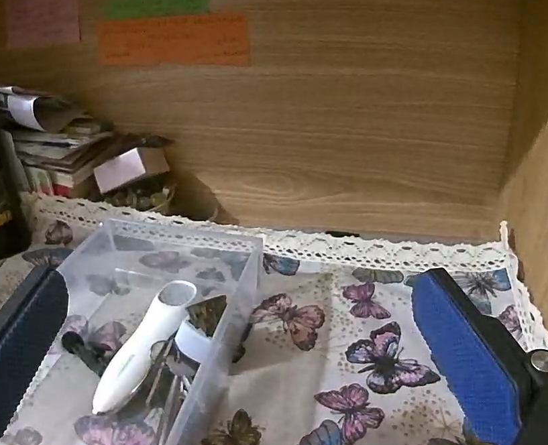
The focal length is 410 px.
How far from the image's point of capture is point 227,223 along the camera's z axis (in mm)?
562

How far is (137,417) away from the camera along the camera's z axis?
281 mm

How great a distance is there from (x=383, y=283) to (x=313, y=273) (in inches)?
2.93

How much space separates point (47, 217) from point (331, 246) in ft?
1.16

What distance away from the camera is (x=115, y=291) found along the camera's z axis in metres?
0.40

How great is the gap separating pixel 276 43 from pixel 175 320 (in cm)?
31.2

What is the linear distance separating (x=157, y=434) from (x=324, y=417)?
4.81 inches

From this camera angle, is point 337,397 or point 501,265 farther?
point 501,265

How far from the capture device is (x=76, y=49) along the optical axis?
477 mm

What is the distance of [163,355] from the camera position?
30.7 cm

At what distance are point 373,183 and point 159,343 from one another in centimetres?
31.2

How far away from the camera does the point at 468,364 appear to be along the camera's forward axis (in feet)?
0.28

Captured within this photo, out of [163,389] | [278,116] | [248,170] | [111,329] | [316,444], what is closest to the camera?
[316,444]

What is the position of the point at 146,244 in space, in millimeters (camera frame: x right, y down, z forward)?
(-138, 26, 437)

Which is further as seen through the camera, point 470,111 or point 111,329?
point 470,111

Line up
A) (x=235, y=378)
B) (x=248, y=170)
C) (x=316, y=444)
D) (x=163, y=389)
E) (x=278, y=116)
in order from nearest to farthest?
(x=316, y=444)
(x=163, y=389)
(x=235, y=378)
(x=278, y=116)
(x=248, y=170)

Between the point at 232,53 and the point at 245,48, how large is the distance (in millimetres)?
18

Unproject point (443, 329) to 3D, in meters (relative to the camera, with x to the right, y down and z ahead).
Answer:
(0.043, 0.028, 0.098)

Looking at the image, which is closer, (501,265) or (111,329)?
(111,329)

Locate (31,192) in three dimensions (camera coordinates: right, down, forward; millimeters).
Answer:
(-306, -30, 462)

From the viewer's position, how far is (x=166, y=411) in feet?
0.95

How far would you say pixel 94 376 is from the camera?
0.31 m

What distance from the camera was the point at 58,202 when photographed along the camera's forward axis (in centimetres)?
46.7
